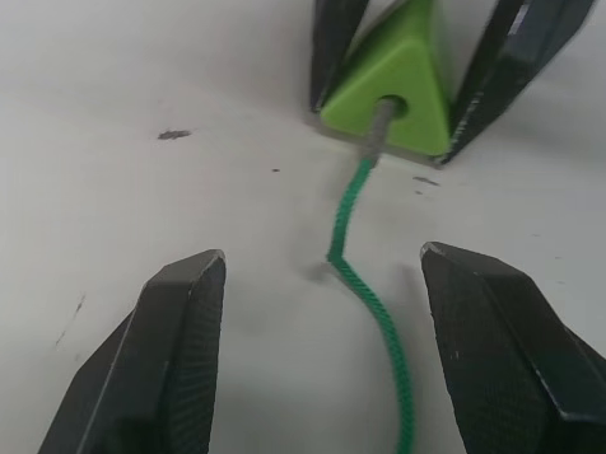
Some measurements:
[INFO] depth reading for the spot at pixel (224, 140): 122mm.
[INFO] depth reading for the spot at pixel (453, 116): 120mm.
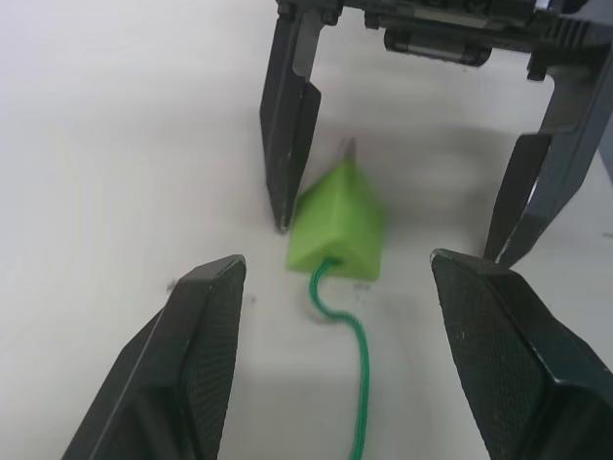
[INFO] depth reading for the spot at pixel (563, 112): 111mm.
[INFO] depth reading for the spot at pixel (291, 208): 135mm.
